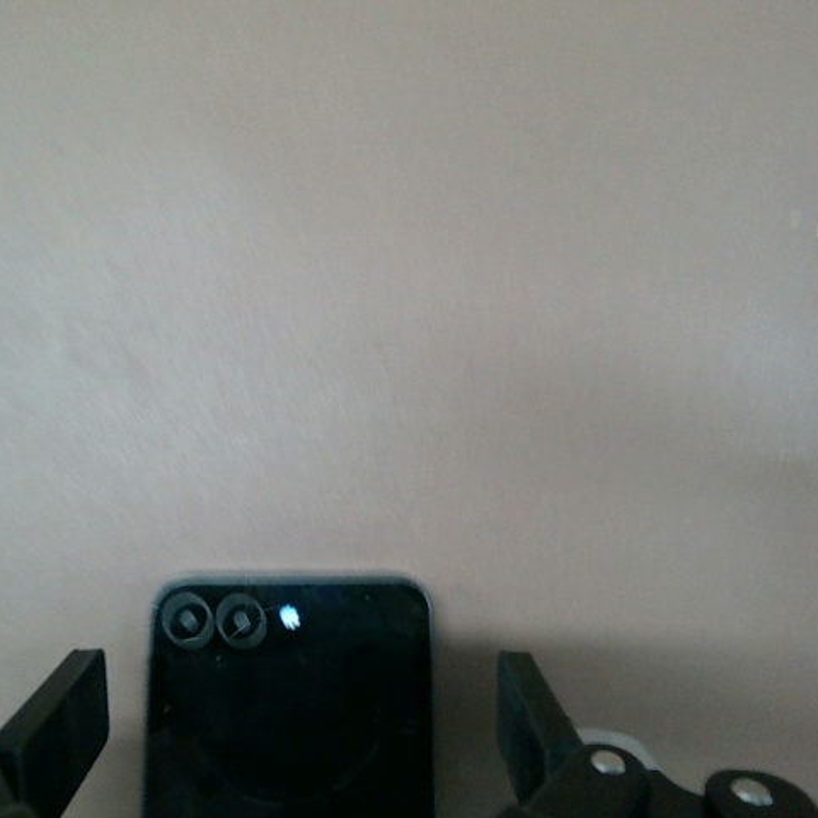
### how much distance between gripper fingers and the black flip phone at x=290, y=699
1.2 cm

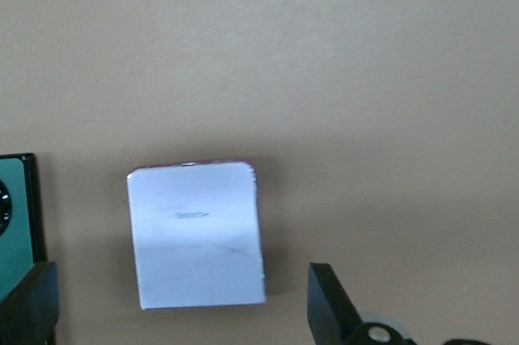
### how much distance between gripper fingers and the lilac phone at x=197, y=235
8.4 cm

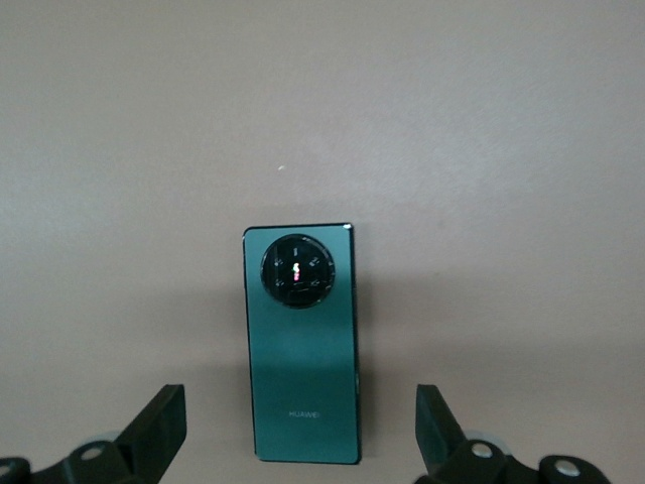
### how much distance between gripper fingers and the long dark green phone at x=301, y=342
8.4 cm

